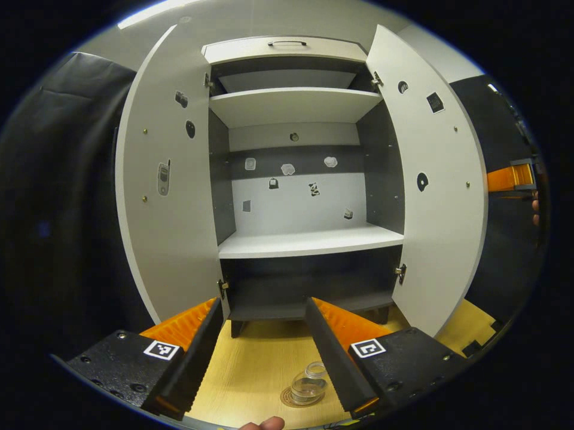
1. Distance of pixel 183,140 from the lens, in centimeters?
Approx. 26.0 centimeters
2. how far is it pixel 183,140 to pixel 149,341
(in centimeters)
Approx. 31.6 centimeters
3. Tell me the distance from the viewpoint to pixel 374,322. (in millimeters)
Approx. 478 millimeters
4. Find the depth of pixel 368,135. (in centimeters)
Approx. 55.9 centimeters
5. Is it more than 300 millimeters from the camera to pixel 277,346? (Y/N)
Y
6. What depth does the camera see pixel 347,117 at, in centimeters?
Approx. 57.8 centimeters
